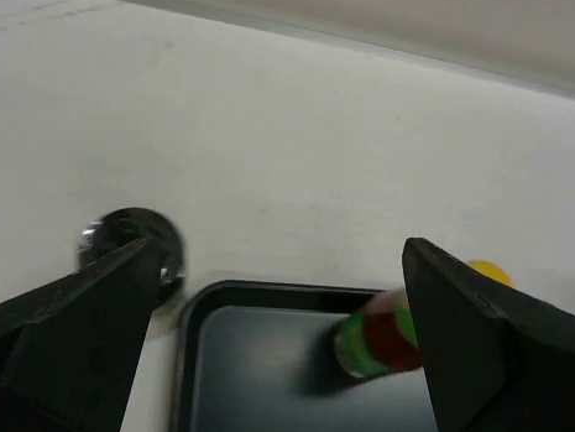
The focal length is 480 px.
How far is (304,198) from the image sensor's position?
0.444 meters

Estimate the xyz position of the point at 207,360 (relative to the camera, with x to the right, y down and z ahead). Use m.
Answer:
(-0.061, 0.110, 0.373)

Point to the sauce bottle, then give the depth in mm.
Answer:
[385,336], 294 mm

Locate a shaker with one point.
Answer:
(139,224)

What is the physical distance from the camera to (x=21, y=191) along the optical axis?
0.396 metres

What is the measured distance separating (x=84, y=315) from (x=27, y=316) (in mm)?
14

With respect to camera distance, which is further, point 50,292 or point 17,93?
point 17,93

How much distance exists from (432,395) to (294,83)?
416 millimetres

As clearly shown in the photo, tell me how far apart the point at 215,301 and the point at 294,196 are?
12.3 cm

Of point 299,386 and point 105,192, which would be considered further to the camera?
point 105,192

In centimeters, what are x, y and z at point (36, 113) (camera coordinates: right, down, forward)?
(-22.3, -9.1, 42.5)

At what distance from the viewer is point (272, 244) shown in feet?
1.380

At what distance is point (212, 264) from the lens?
1.322 feet

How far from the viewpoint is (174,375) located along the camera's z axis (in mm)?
344

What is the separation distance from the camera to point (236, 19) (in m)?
0.514

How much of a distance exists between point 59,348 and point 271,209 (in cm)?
34.5

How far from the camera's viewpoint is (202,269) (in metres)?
0.400

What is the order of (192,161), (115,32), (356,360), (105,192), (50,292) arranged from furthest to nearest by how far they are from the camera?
(115,32) → (192,161) → (105,192) → (356,360) → (50,292)

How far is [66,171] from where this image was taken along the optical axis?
41.0 cm
